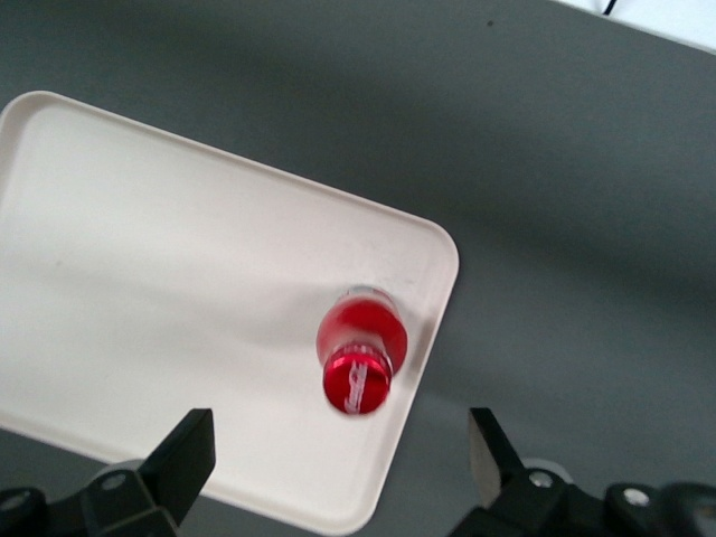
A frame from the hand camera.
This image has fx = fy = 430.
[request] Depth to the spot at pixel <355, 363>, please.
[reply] 18.2 centimetres
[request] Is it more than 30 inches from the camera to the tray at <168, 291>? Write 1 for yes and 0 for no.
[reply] 0
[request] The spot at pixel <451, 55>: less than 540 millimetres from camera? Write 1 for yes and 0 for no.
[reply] 1
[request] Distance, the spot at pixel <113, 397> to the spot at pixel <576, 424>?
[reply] 38.4 centimetres
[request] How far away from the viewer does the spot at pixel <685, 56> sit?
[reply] 34.8 centimetres
